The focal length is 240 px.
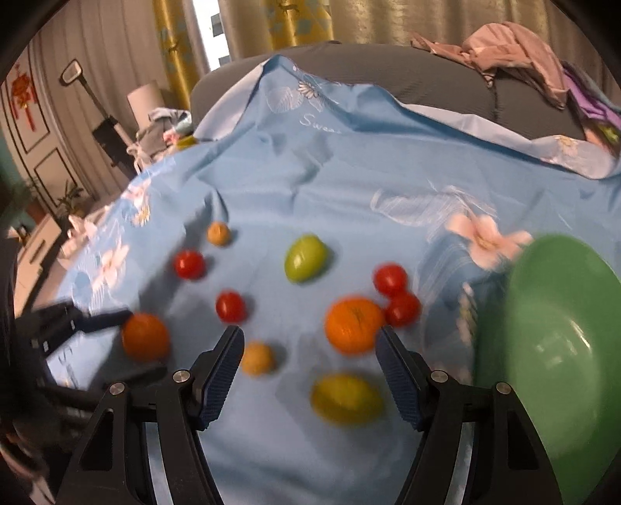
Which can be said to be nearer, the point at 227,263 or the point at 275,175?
the point at 227,263

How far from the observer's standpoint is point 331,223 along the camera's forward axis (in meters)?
0.24

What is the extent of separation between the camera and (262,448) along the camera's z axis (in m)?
0.13

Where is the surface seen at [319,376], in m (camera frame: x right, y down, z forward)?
(0.007, 0.078, 0.158)

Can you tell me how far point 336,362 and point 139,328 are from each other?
6.44 inches

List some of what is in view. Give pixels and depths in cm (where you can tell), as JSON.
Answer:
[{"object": "grey sofa", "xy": [349, 65], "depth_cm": 35.5}, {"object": "green bowl", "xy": [559, 349]}, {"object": "yellow-green fruit", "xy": [347, 398], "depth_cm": 12.1}]

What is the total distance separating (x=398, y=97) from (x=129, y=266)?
1.780 feet

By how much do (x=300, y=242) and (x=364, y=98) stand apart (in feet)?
1.15

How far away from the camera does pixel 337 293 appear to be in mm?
200

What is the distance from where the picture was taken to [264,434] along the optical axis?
0.13 m

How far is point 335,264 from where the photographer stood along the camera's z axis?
219 mm

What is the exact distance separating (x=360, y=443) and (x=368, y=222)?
195 mm

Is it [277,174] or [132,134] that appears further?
[132,134]

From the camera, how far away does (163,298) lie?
210 millimetres

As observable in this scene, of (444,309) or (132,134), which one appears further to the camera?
(132,134)

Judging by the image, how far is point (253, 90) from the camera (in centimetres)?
42.5

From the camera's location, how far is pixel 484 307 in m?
0.13

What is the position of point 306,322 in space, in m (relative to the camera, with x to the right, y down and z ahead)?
(-0.002, 0.045, 0.188)
